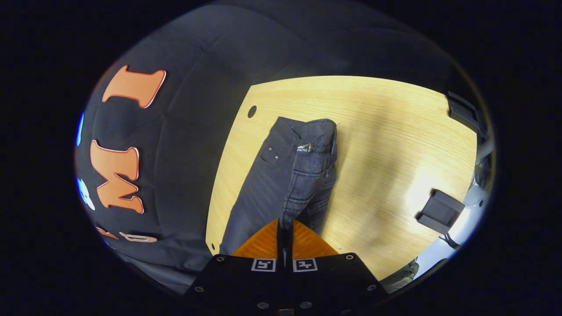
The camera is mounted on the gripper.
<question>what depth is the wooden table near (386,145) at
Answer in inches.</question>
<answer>6.6</answer>
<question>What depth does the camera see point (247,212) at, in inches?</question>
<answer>14.8</answer>
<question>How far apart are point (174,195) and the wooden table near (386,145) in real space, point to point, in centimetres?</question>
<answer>75.8</answer>
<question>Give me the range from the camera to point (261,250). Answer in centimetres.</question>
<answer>8.2</answer>
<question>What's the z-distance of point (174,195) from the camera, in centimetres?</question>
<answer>49.1</answer>
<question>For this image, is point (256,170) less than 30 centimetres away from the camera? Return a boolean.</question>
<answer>false</answer>
